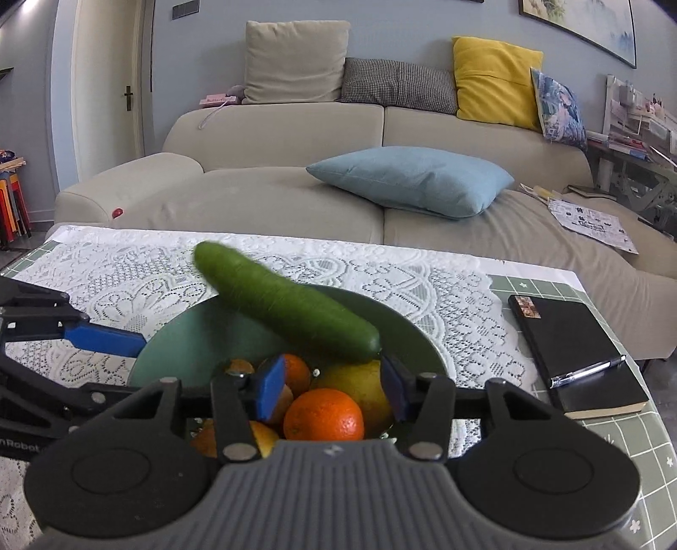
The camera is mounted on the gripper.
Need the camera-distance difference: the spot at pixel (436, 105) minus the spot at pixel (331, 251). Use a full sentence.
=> The depth of the spot at pixel (436, 105) minus the depth of the spot at pixel (331, 251) comes out to 0.574 metres.
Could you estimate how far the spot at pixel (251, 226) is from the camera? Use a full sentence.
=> The camera's distance to the spot at pixel (251, 226) comes out to 0.612 metres.
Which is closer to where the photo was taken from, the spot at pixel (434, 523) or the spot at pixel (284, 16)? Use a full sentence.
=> Between the spot at pixel (434, 523) and the spot at pixel (284, 16), the one that comes first in depth is the spot at pixel (434, 523).
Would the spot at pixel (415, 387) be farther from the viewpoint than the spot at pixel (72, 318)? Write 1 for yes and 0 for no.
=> 0
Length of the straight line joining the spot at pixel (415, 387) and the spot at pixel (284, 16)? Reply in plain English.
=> Straight-line distance, the spot at pixel (415, 387) to the spot at pixel (284, 16): 1.604 metres.
